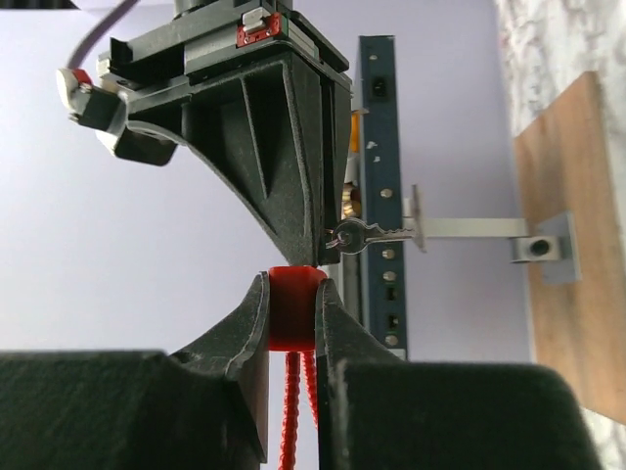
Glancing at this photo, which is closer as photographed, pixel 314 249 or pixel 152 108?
pixel 314 249

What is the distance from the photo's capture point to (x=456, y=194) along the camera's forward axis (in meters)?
0.746

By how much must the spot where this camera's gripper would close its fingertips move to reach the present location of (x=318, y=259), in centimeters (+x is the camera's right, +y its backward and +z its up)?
(0.7, -0.4, 1.1)

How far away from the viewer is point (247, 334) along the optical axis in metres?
0.096

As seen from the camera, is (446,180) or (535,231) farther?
(446,180)

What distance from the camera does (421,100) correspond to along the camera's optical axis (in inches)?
30.81

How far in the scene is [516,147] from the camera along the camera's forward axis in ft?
2.277

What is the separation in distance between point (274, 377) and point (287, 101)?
63.7cm

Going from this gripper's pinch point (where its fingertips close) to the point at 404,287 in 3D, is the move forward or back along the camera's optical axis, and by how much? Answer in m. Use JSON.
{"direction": "forward", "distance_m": 0.269}

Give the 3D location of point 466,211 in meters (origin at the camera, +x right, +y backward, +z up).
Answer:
(0.291, -0.739, 0.053)

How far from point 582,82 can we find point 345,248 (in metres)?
0.530

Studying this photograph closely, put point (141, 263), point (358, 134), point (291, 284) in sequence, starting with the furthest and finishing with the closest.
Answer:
1. point (141, 263)
2. point (358, 134)
3. point (291, 284)

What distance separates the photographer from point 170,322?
76.6cm

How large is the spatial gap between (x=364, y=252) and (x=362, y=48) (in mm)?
246

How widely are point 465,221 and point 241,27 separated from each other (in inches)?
19.63

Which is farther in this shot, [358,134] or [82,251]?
[82,251]

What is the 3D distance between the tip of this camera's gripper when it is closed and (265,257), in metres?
0.632

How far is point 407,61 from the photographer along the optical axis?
2.617 feet

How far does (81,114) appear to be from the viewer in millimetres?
222

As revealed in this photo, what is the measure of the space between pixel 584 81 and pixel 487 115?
27.4 centimetres

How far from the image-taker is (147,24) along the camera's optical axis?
91.0 cm

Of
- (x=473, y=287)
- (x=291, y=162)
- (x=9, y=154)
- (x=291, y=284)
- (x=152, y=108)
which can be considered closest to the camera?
(x=291, y=284)

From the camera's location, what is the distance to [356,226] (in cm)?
15.8

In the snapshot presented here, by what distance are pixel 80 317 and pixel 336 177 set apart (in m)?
0.811

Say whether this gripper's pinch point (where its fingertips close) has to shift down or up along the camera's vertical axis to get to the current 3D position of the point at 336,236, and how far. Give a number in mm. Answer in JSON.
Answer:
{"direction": "up", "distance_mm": 20}

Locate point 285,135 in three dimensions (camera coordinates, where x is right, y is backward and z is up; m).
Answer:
(-0.013, -0.157, 0.043)

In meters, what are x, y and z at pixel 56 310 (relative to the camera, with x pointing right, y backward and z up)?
(-0.540, -0.789, -0.148)
